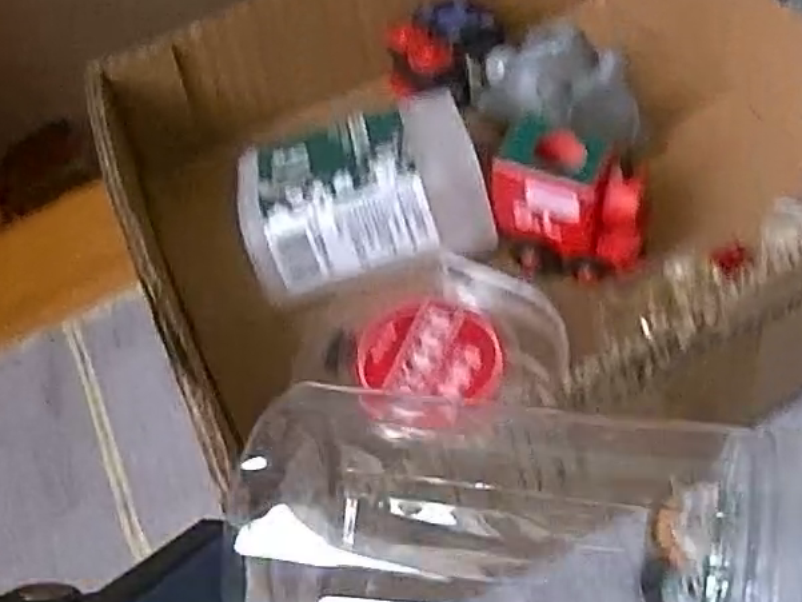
If the photo were mistakenly rotated 180 degrees and then flipped top-to-bottom, which side of centre would the red toy train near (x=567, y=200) be on, left or right?
Answer: Left
Cropping away the half of the image with the part of the cardboard box near (x=761, y=110), which half would be kept, left or right?
Answer: Left
Suppose a fan blew on the cardboard box near (x=761, y=110) from the side that faces the centre of the picture. Which way would it get pushed, left or right?
Answer: Right
